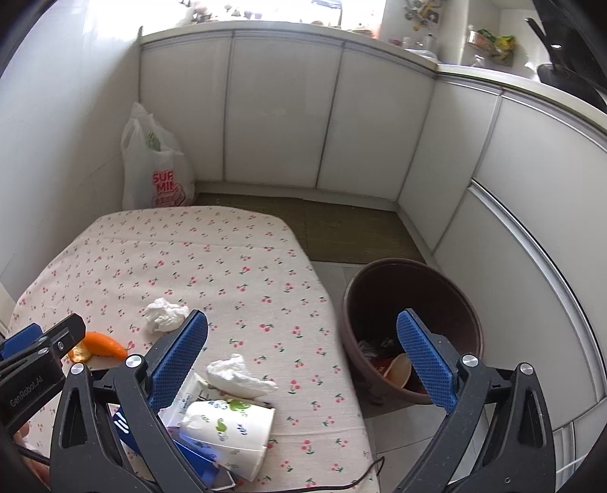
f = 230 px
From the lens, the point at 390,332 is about 48 centimetres away.
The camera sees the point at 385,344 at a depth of 49 centimetres.
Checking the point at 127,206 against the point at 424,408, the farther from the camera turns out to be the point at 127,206.
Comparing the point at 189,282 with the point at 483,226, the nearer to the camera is the point at 189,282.
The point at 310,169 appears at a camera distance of 94 centimetres.
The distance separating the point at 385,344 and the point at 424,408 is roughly 22 centimetres.
